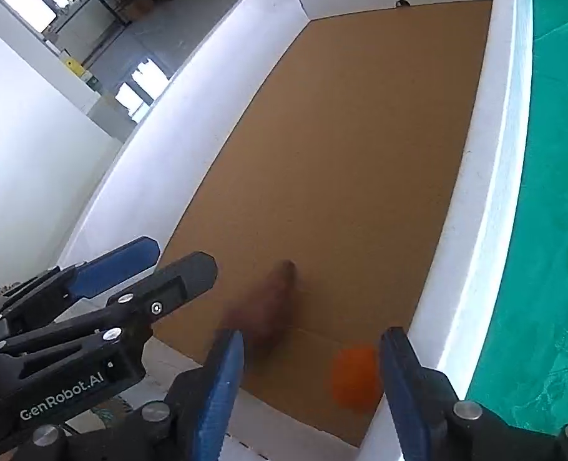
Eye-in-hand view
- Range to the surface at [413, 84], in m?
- ~0.300 meters
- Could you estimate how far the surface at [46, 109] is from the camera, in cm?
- ~156.8 centimeters
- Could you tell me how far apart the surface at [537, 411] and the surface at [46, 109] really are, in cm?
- ~204.7 centimeters
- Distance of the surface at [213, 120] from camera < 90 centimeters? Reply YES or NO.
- YES
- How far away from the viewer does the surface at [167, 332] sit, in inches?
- ~12.0 inches
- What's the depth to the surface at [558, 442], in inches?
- ~2.3 inches
